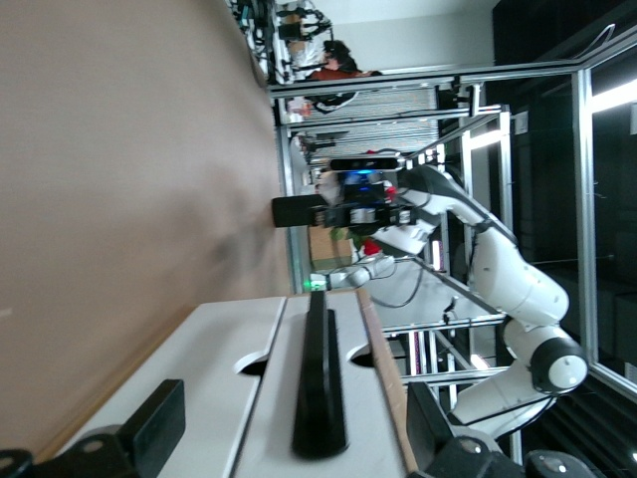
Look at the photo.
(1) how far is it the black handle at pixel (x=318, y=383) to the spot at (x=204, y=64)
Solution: 23.1 inches
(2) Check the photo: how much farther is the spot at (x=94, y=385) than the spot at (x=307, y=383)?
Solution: 2.3 inches
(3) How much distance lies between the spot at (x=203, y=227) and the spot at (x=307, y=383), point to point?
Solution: 14.8 inches
